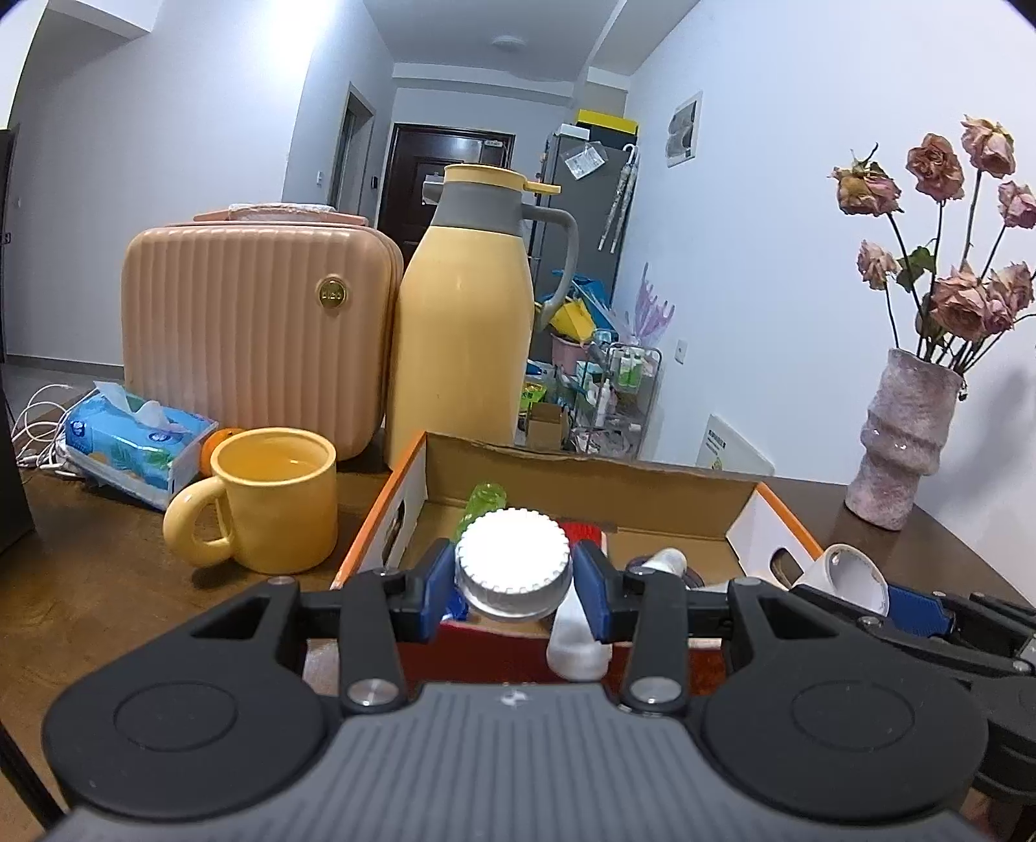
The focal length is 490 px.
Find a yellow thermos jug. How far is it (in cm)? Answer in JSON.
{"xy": [466, 337], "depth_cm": 43.1}
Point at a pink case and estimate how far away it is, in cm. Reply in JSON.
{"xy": [259, 331], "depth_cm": 40.0}
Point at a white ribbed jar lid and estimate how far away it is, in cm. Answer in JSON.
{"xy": [513, 561], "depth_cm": 14.3}
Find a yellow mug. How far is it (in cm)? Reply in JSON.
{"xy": [275, 509], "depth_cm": 28.9}
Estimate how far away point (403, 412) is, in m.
0.457
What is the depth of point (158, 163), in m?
1.946
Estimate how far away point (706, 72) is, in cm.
159.7
